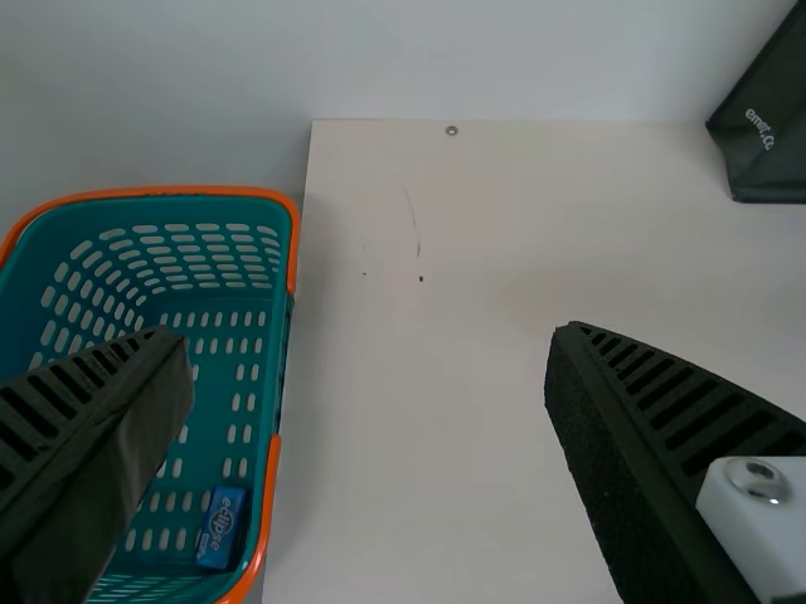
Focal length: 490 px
Operator: I'm wondering whether the small blue box at (222, 519) is less wide than 20 millimetres.
Robot: No.
